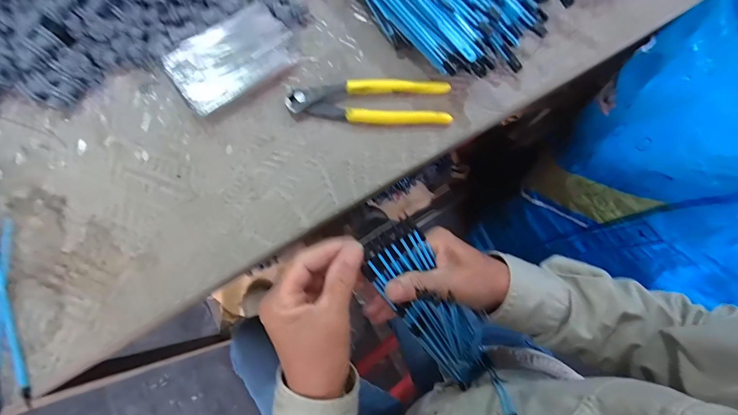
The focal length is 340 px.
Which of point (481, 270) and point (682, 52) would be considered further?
point (682, 52)

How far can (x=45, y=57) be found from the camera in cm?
33.4

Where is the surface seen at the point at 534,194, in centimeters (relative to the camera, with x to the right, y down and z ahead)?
(32.5, -2.6, 67.1)

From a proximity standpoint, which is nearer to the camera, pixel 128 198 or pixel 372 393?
pixel 128 198

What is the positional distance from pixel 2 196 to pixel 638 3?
0.702m

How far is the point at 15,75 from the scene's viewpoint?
347 millimetres

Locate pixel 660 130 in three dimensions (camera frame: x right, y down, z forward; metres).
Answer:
(0.346, -0.092, 0.409)

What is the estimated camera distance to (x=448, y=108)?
14.01 inches

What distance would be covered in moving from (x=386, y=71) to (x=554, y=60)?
18.3cm

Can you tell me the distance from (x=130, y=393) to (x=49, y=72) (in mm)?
950

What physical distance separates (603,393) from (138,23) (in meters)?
0.529

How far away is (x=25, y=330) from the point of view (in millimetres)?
291

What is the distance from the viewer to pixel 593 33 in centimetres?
38.3

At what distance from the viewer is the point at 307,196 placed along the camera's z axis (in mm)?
332

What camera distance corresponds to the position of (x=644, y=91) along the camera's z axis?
0.451 m

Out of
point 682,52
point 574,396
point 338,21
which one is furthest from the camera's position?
point 682,52

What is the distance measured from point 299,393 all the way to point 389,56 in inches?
13.15

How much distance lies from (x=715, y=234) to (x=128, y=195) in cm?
63.9

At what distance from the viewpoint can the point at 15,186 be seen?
0.327 m

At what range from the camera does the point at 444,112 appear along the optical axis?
344mm

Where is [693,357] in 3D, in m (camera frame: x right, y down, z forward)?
(0.221, 0.102, 0.236)

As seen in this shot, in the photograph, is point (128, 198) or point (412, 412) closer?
point (128, 198)

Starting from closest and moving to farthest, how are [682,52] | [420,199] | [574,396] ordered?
[574,396]
[682,52]
[420,199]
